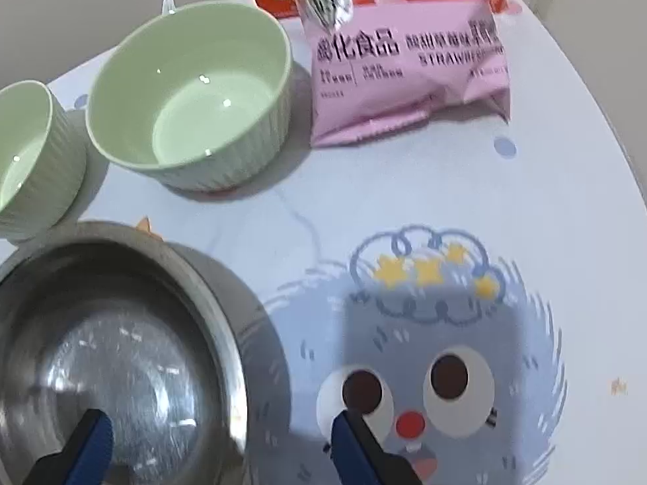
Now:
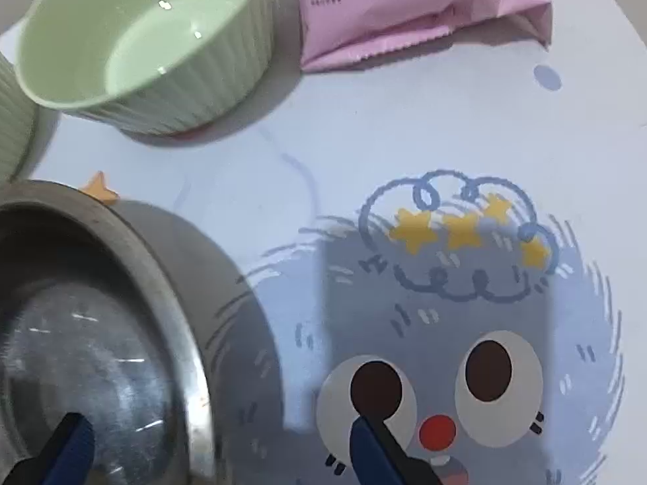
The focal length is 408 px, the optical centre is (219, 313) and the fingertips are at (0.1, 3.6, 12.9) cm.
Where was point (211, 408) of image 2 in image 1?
[247, 407]
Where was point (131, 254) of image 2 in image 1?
[191, 283]
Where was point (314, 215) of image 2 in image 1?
[317, 260]
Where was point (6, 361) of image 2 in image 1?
[54, 369]
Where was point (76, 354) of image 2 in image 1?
[121, 364]
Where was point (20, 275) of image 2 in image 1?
[76, 297]
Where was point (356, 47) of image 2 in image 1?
[353, 129]
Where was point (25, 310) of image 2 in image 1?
[76, 326]
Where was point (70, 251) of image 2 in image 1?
[124, 279]
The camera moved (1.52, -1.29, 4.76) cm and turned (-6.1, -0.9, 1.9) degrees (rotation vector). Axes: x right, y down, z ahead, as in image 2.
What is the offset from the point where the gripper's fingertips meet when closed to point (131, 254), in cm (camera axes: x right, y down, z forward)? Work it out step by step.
Match in image 1: (191, 283)
Lens distortion: small
Corrected for the turn = (191, 283) rotated by (6.1, 0.9, -1.9) degrees = (195, 240)
Shift in x = 195 − 131 = 64 px
Pixels from centre = 195 − 219 = -24 px
Depth = (focal length × move right − pixels from centre × move ahead) / shift = (408 × 1.52 − (-24) × 4.76) / 64 = (620.16 − (-114.24)) / 64 = 734.4 / 64 = 11.5 cm
Right of the camera = (x − centre x) × depth / focal length = (131 − 219) × 11.5 / 408 = -2.5 cm
Down from the camera = (y − centre y) × depth / focal length = (254 − 313) × 11.5 / 408 = -1.7 cm
From the fingertips = (right, down, depth) − fingertips = (-2.5, -1.7, 11.5) − (0.1, 3.6, 12.9) = (-2.6, -5.3, -1.4) cm
Between the fingers? no
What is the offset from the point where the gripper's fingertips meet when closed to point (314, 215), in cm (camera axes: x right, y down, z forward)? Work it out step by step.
Match in image 1: (317, 260)
Lens distortion: small
Corrected for the turn = (317, 260) rotated by (6.1, 0.9, -1.9) degrees = (323, 211)
Shift in x = 323 − 314 = 9 px, too small to triangulate
Depth by eye ≈ 15.1 cm
Right of the camera ≈ 3.7 cm
Down from the camera ≈ -3.8 cm
From the fingertips = (right, down, depth) − fingertips = (3.7, -3.8, 15.1) − (0.1, 3.6, 12.9) = (3.6, -7.4, 2.2) cm
Between the fingers? no
